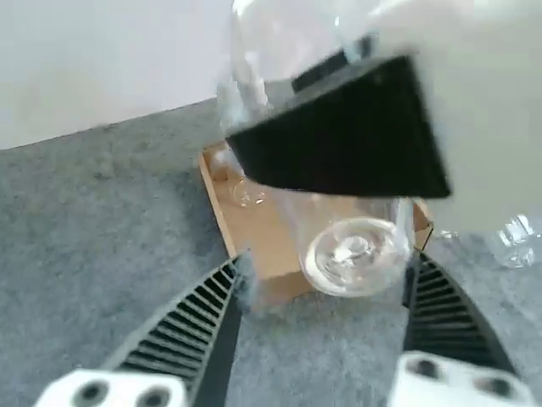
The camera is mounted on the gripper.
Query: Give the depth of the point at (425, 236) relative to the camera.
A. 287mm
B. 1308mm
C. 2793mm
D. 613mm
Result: A
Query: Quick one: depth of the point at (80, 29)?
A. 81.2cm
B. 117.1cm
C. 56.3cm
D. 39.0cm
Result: D
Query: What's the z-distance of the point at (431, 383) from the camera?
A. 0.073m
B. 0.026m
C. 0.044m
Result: A
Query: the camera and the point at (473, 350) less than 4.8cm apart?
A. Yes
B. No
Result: B
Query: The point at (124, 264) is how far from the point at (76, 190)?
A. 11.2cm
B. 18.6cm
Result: A
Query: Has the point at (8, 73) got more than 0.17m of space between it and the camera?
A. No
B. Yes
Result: B
